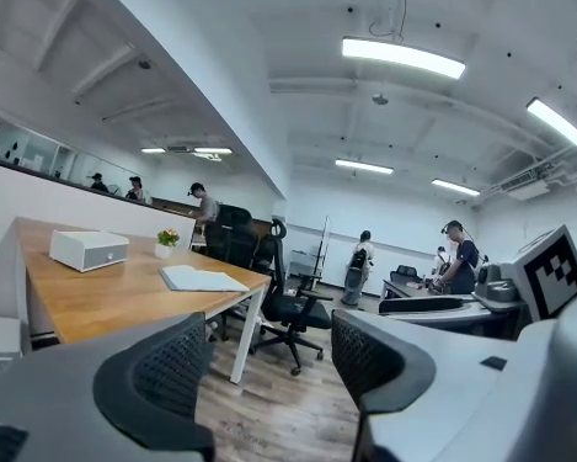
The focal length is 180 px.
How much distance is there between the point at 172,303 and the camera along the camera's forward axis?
411 mm

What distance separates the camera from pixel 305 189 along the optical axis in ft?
17.056

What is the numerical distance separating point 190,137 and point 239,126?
3.611 meters

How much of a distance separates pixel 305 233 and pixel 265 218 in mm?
1216

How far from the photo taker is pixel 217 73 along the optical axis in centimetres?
153.5

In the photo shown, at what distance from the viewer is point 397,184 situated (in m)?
4.867

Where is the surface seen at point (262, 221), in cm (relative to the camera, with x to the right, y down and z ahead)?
(-71.2, -27.2, 508.7)

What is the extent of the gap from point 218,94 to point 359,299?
4.742 m

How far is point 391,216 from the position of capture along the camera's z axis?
483.3cm

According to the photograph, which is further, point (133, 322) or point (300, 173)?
point (300, 173)

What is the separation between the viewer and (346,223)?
16.333 ft

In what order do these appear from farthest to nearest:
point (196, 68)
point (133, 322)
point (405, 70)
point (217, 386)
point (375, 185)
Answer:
point (375, 185)
point (405, 70)
point (196, 68)
point (217, 386)
point (133, 322)

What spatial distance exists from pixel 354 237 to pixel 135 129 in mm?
7554

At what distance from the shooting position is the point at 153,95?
117.47 inches

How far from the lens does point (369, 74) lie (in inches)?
86.40

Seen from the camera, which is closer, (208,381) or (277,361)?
(208,381)

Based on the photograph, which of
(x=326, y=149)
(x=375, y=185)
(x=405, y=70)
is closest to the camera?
(x=405, y=70)

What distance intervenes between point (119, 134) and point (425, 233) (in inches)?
374.38

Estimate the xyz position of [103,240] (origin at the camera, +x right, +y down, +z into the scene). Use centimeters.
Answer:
(-61.6, 4.0, 45.5)

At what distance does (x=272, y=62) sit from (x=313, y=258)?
4.206 meters

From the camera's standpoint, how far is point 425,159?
3.751 meters

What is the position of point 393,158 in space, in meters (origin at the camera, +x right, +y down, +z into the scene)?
(2.572, -1.736, 4.094)

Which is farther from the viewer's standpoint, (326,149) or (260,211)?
(260,211)
